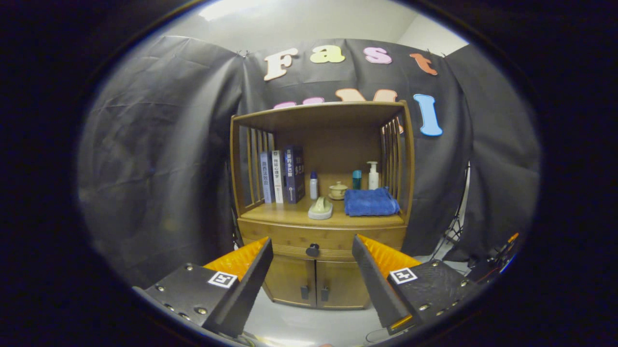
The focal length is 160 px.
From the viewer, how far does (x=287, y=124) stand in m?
0.602

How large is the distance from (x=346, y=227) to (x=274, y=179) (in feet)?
1.229

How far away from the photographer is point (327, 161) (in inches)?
30.03

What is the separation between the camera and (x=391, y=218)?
428mm

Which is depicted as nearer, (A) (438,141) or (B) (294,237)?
(B) (294,237)

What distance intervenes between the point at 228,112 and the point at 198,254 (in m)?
0.923

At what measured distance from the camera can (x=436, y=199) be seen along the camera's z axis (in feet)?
2.424

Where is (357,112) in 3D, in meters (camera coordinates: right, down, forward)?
(0.147, -0.255, 0.461)

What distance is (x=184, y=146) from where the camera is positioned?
1.705ft

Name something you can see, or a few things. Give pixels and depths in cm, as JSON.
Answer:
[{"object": "drawer knob", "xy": [312, 249], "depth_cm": 40.3}]

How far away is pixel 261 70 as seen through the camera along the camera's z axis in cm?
82.6

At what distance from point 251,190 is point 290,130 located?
14.84 inches

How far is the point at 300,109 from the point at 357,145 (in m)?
0.396

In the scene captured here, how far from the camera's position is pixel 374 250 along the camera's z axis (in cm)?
11.3

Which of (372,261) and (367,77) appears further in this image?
(367,77)

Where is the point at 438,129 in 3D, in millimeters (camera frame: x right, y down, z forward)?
(759, -346, 673)

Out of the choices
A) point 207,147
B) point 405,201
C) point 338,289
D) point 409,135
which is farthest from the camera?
point 207,147

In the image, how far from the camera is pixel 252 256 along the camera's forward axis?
0.340 ft
